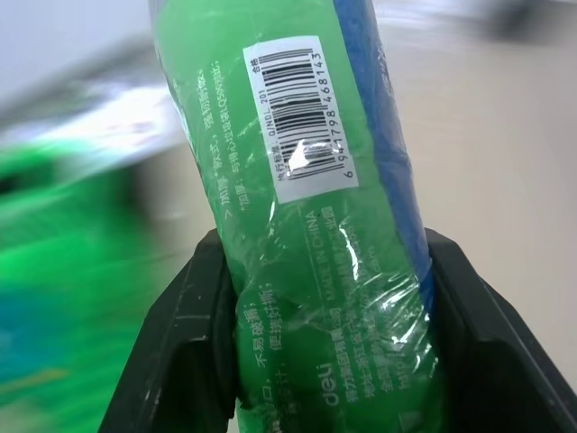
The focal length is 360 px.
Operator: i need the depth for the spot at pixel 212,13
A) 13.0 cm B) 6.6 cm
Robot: B
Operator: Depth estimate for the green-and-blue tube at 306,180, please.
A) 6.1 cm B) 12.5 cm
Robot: A
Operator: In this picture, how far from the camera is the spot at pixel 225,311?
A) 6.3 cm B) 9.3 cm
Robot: A
